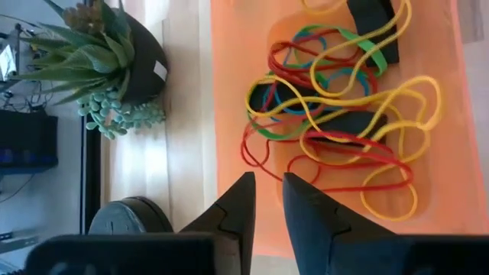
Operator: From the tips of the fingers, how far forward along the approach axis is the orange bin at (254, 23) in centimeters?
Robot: 15.4 cm
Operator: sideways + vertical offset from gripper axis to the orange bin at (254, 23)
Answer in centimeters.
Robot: Left by 0.4 cm; up by 7.9 cm
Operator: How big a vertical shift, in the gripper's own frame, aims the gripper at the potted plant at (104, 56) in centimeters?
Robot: Up by 5.1 cm
